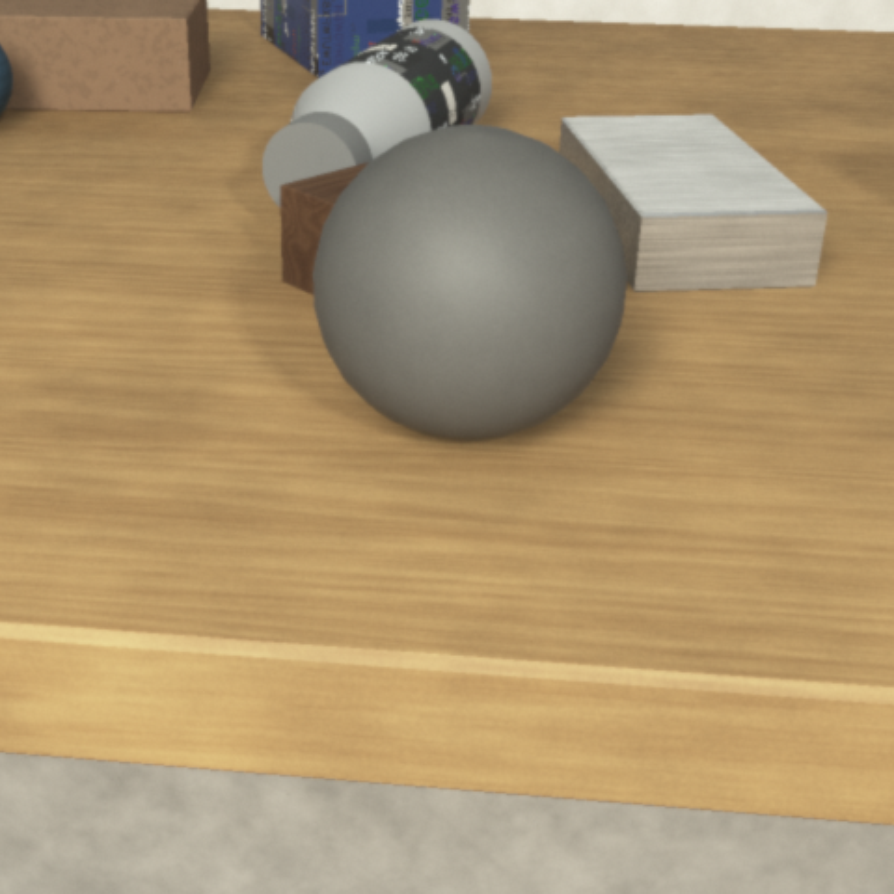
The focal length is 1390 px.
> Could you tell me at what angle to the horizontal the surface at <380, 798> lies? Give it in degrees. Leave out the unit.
90
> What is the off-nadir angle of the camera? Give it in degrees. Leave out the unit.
62
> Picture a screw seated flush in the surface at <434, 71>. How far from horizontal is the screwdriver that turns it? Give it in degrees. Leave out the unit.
45
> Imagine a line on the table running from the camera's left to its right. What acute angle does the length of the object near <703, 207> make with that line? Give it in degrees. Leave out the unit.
82
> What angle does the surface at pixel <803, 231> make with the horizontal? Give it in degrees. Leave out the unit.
90
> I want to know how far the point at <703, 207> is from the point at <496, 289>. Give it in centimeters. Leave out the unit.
13.6
